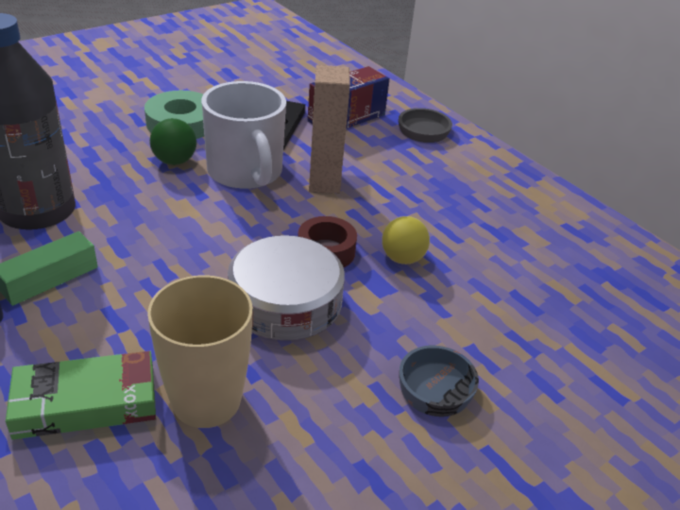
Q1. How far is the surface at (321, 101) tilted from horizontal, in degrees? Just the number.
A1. 90

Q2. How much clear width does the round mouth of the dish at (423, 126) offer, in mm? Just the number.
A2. 50

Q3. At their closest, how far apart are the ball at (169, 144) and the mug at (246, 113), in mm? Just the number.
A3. 9

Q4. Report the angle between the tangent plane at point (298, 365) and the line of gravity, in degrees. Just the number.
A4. 90

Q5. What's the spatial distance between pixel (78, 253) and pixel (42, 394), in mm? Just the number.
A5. 133

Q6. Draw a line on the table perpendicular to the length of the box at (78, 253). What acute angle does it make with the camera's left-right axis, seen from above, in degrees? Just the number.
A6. 42

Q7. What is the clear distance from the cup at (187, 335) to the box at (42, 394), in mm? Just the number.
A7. 7

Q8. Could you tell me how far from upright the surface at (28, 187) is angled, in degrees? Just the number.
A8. 0

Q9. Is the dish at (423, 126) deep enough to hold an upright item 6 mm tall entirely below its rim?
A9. Yep.

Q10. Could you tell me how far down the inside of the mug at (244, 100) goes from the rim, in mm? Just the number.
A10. 68

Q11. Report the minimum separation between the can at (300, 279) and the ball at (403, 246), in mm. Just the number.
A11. 50

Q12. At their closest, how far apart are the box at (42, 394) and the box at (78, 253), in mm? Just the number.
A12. 78

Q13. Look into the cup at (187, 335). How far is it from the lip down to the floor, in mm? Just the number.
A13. 80

